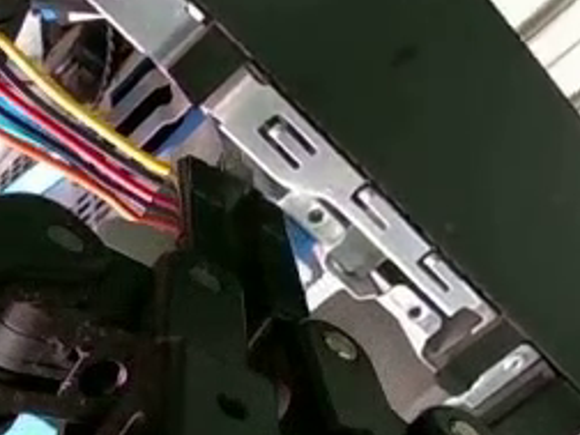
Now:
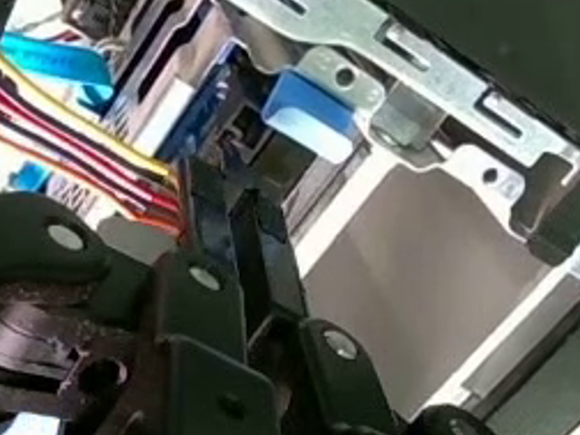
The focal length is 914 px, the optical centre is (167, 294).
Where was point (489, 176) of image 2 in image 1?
[413, 312]
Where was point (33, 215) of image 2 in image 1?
on the gripper
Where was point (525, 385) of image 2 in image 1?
out of view
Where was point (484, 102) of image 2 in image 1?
[425, 260]
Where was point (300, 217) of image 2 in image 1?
hidden
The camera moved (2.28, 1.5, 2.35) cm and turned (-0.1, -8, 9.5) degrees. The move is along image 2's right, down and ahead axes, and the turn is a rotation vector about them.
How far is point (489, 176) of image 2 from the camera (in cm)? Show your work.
Match in image 1: (413, 312)
Lens distortion: small
Without the rotation = (413, 312) rotated by (0.1, 8, -9.5) degrees = (555, 257)
Disparity in y = 257 - 176 = 81 px
Pixels from centre = 257 - 294 = -37 px
Depth = (focal length * move down - pixels from centre * move ahead) / disparity = (914 * 1.5 - (-37) * 2.35) / 81 = (1371 - (-86.95)) / 81 = 1457.95 / 81 = 18.0 cm
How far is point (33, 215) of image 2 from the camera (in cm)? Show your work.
Match in image 1: it moves with the camera, so can't triangulate
Depth by eye ~ 11.3 cm
